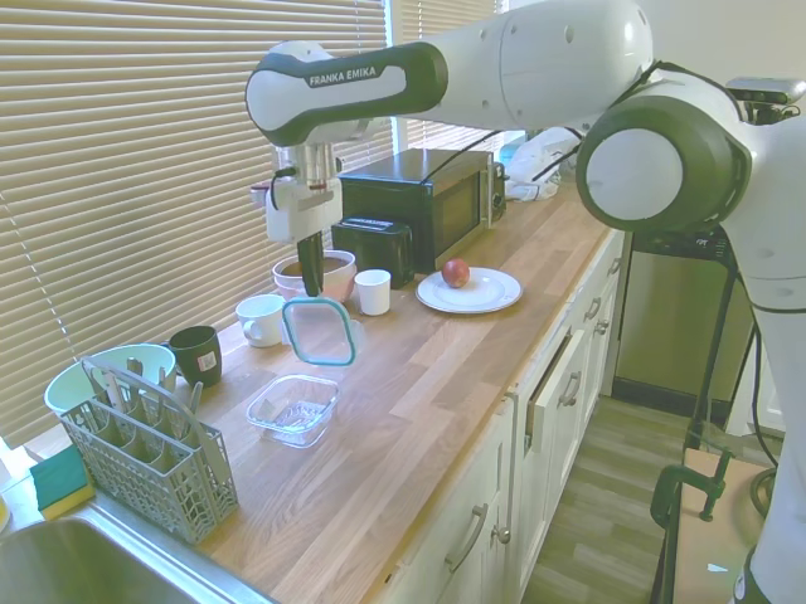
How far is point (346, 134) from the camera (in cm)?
62.0
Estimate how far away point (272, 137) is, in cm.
57.1
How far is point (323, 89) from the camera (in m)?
0.514
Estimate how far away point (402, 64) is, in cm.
46.7
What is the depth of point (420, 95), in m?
0.470
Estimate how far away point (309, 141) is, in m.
0.589
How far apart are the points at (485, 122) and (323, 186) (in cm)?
30.1
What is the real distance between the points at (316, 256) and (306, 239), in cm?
3.6
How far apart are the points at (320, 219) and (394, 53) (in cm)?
32.2
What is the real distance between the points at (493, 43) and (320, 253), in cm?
41.7
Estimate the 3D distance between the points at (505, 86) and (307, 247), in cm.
38.9
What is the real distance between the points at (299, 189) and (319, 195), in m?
0.073
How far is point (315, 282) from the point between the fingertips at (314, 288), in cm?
1.8
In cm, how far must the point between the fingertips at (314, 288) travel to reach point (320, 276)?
2.4
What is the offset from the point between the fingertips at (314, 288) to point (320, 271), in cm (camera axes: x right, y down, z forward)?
1.1, -2.7, -0.9
